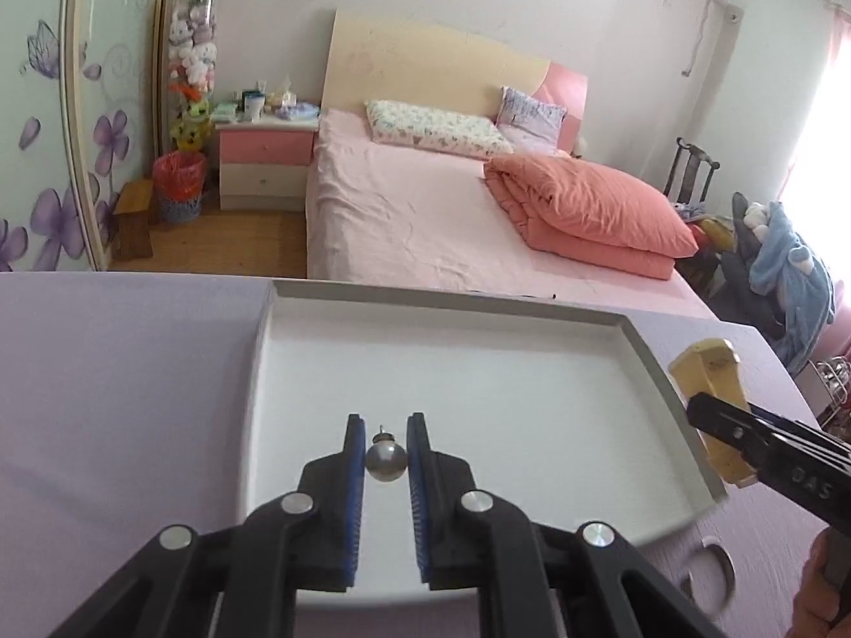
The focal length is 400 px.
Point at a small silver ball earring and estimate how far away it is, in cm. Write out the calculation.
Position in the image: (386, 460)
Edge pixels: (370, 476), (398, 442)
Size in the image = sqrt((398 - 370)**2 + (476 - 442)**2) = 44 px
Actual size ~ 1.4 cm
Distance = focal length * actual size / size in the image = 400 * 1.4 / 44 = 12.7 cm
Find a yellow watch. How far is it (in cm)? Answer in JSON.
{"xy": [708, 371], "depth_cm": 16.7}
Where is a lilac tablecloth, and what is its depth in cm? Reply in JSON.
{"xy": [63, 398], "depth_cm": 19.9}
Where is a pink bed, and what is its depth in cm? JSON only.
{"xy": [452, 218], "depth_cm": 114.9}
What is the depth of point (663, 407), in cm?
27.2
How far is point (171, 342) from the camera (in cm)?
25.5
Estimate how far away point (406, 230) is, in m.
1.034
